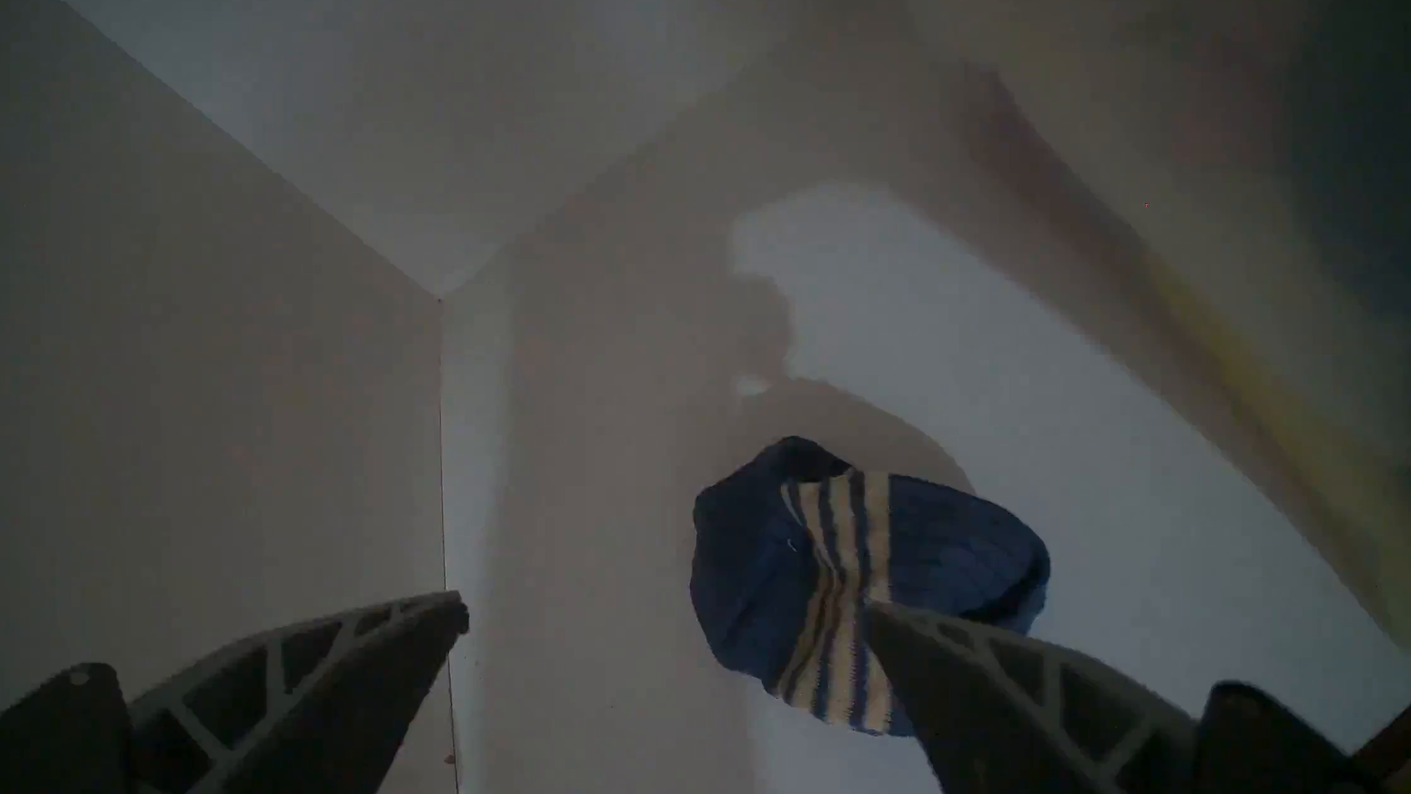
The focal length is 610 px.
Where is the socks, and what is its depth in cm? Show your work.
Location: (846, 579)
Edges: (815, 718), (896, 474)
Apparent size = sqrt((896 - 815)^2 + (718 - 474)^2) = 257 px
True size: about 8.3 cm
Distance from the camera = focal length * true size / apparent size = 610 * 8.3 / 257 = 19.7 cm
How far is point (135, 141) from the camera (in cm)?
30.8
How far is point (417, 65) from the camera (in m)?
0.392
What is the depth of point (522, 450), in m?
0.397
